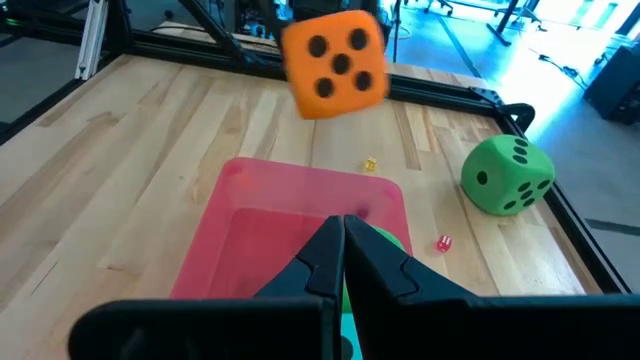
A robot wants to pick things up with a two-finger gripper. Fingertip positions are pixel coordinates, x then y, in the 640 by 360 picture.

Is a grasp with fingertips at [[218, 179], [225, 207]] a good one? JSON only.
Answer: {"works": false, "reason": "off_balance"}

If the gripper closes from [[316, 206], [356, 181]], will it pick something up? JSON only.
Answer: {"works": true}

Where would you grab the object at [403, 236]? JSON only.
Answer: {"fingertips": [[370, 223], [416, 228]]}

